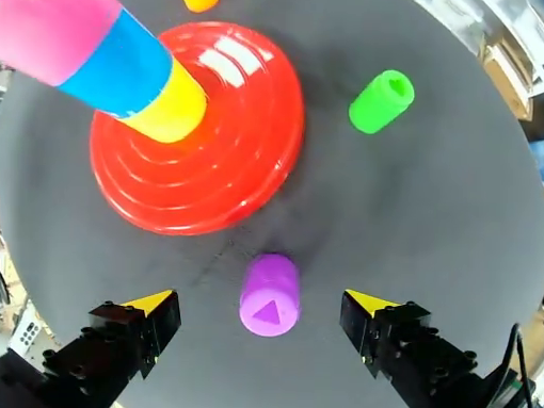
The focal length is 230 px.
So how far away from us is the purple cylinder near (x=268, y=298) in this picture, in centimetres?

It's 10.8 cm away.

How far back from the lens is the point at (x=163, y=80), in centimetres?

About 8.7 cm.

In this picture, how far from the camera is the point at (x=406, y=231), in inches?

The depth is 6.0 in.

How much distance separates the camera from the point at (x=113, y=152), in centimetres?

13.8 cm from the camera.

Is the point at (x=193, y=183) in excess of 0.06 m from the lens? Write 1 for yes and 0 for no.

1

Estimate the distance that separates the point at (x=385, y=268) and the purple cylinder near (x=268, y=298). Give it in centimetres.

Best guess: 10.1 cm.

